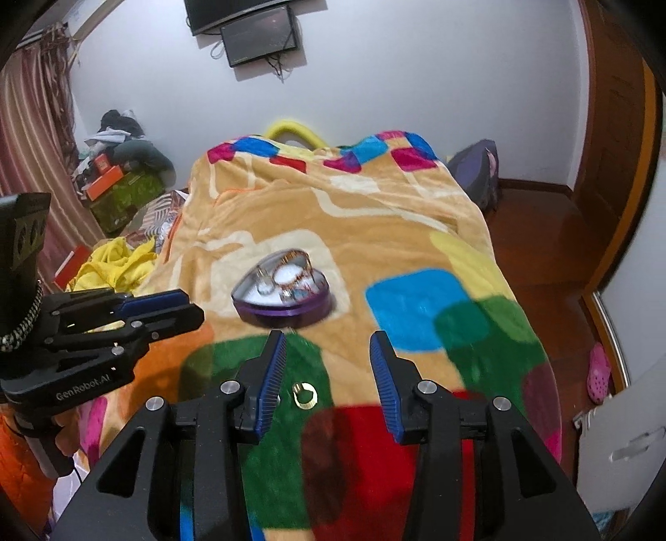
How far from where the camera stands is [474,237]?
444 millimetres

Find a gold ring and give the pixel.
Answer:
[304, 395]

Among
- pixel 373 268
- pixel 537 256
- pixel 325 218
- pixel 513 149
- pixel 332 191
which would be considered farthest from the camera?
pixel 513 149

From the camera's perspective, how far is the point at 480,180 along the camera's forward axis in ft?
3.593

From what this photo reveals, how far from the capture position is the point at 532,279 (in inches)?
34.95

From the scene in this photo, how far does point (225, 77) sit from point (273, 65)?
0.299m

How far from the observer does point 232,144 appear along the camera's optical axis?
2.229ft

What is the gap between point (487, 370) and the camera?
0.175 m

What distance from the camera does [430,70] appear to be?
960 mm

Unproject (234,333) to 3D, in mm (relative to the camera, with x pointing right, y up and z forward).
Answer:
(-97, -62, 260)

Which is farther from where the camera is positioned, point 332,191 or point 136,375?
point 332,191

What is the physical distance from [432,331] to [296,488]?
17.3 centimetres

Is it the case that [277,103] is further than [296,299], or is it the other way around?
[277,103]

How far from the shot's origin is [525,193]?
4.368 feet

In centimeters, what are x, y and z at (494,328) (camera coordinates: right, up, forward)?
(16.4, -5.2, 20.6)

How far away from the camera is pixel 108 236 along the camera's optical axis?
1.403 metres

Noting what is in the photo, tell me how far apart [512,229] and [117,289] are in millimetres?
1716

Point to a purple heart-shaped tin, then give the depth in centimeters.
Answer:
(284, 304), 23.4 centimeters

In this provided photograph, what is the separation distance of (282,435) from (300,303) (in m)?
0.118
